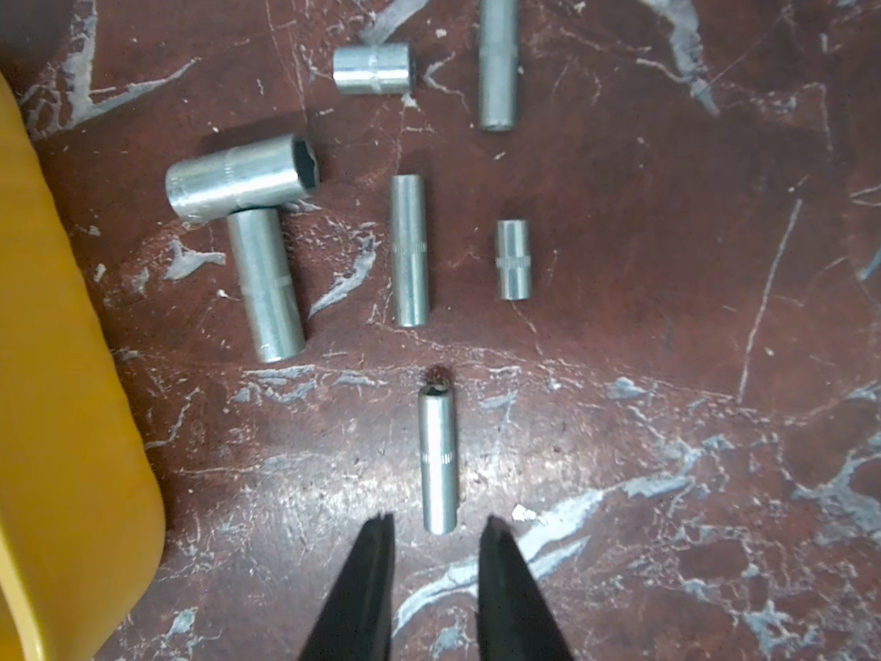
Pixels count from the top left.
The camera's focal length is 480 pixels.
Question: What's the straight-line gap from fingertip to the slim socket at (438, 455)? [centimetres] Digits only.
Answer: 6.8

